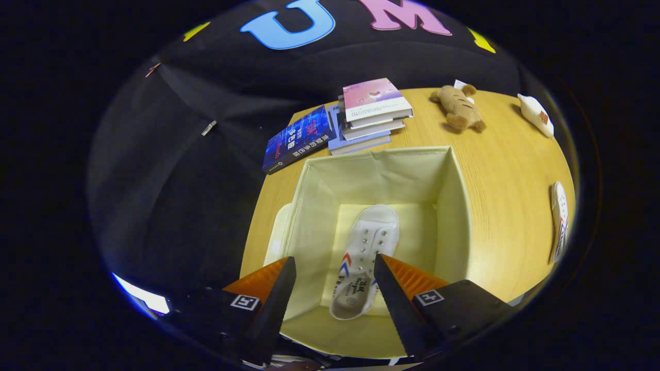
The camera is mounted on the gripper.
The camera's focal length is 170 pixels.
* **farther from lens, the open storage box @ (454, 206) or the books @ (368, 110):** the books
* **closer to camera (the point at (334, 151) vs the point at (435, 166)):** the point at (435, 166)
* **the point at (310, 148)-to-point at (271, 183) depth gap:** 0.078 m
